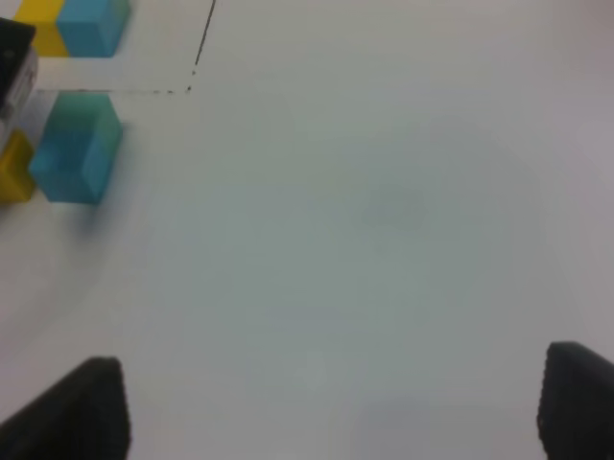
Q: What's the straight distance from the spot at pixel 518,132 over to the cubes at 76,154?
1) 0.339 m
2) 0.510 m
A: 1)
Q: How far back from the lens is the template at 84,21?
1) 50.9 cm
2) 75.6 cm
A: 1)
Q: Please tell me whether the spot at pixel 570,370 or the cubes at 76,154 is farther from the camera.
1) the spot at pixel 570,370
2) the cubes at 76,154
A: 2)
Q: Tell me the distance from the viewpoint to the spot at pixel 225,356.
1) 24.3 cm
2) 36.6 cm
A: 2)
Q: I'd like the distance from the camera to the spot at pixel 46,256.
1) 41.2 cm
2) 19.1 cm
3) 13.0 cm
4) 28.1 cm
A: 1)
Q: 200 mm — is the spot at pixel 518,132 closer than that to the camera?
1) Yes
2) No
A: 2)
